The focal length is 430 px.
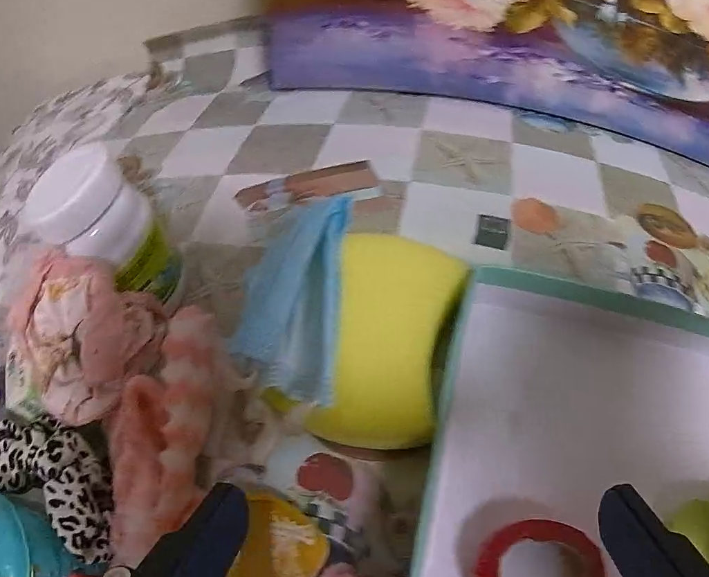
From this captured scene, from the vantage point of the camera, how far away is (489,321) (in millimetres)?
204

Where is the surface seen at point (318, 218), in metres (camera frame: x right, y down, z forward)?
(-0.015, -0.028, 0.171)

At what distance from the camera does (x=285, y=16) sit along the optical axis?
0.306 m

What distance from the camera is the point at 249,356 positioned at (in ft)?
0.494

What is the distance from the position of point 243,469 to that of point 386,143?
23.0 cm

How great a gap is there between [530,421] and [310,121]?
0.877 feet

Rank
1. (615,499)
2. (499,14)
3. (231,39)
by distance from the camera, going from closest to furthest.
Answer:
(615,499) → (499,14) → (231,39)

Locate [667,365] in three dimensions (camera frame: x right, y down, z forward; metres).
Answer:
(0.168, 0.035, 0.180)

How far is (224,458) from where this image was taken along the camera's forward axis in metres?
0.183

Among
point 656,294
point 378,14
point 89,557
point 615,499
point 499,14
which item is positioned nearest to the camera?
point 615,499

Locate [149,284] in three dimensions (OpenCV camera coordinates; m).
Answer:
(-0.106, -0.006, 0.202)

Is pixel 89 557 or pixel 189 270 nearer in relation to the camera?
pixel 89 557

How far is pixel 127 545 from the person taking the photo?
11.6 cm

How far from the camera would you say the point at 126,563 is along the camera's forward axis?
114 mm

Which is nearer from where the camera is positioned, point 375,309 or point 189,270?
point 375,309

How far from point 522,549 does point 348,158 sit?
256mm

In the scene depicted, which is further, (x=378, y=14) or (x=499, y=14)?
(x=378, y=14)

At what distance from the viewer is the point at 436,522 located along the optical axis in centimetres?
15.5

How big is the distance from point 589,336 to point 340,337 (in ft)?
0.429

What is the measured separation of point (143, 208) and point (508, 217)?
0.205m

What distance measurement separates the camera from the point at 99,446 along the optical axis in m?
0.160

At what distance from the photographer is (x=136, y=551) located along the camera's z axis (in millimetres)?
115

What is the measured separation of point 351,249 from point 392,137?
0.144 m
